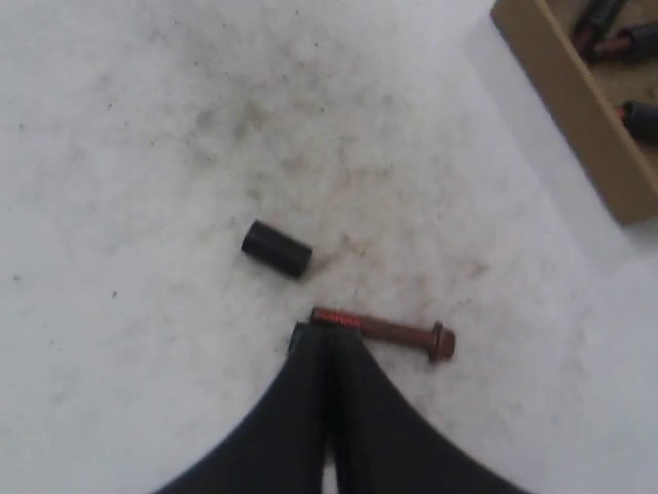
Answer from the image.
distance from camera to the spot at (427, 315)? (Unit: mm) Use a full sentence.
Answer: The spot at (427, 315) is at a depth of 271mm.
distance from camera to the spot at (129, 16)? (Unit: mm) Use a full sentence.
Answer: The spot at (129, 16) is at a depth of 290mm.
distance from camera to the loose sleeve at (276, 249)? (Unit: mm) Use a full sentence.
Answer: The loose sleeve at (276, 249) is at a depth of 253mm.
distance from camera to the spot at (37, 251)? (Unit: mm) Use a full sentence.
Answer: The spot at (37, 251) is at a depth of 253mm.
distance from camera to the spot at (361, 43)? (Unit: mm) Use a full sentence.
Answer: The spot at (361, 43) is at a depth of 303mm.
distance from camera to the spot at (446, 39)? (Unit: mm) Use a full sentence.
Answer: The spot at (446, 39) is at a depth of 311mm.
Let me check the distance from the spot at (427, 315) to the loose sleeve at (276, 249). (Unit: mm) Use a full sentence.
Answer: The estimated distance from the loose sleeve at (276, 249) to the spot at (427, 315) is 89mm.
